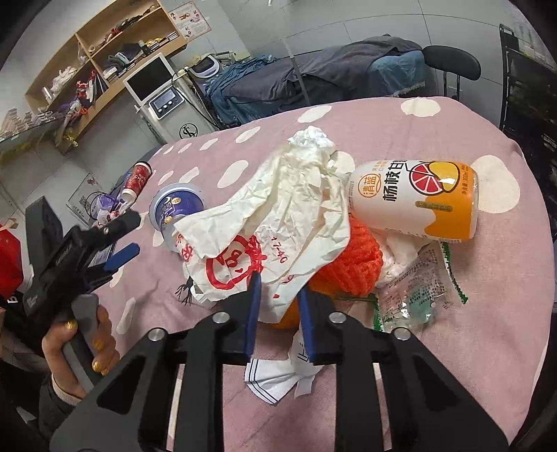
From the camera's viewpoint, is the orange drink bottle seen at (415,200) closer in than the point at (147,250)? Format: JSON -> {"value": true}
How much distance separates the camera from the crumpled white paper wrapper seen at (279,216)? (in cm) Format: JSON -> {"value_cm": 13.0}
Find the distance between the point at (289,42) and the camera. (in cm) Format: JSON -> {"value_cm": 141.7}
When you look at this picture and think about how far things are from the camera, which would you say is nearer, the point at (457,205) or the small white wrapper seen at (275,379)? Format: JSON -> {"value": "point at (457,205)"}
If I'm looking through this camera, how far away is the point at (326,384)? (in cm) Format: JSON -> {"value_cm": 12.0}
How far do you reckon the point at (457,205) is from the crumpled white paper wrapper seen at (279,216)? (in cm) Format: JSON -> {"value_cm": 11.6}
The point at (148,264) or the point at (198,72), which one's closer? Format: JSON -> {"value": "point at (148,264)"}
